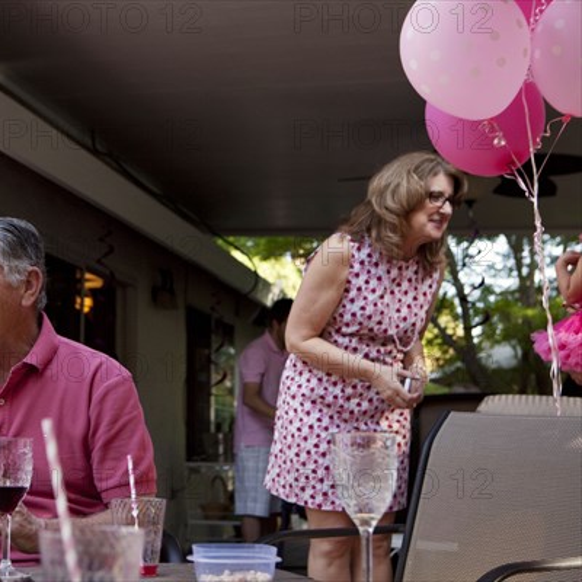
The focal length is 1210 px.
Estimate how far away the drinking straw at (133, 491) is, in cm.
161.9
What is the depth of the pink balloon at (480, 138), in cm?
347.7
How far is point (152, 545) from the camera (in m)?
1.629
